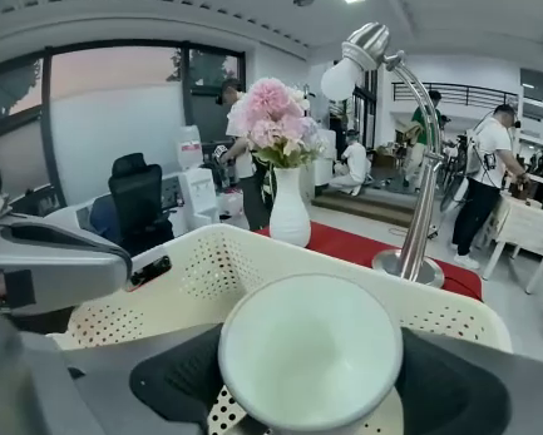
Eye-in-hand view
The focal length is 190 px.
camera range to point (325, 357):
6 cm
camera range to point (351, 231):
219 cm
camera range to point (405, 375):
5 cm
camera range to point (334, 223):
243 cm
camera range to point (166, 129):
232 cm
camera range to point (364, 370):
5 cm
